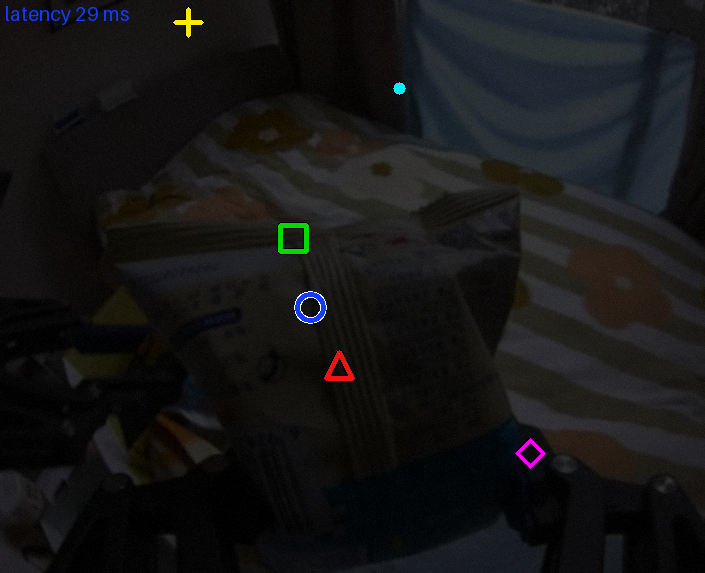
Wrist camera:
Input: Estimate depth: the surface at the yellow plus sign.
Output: 0.995m
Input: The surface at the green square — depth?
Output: 0.080m
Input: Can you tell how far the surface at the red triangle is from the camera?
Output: 0.065m
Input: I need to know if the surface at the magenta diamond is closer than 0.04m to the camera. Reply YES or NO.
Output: NO
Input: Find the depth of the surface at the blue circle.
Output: 0.069m
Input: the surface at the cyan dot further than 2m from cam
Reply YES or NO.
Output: NO
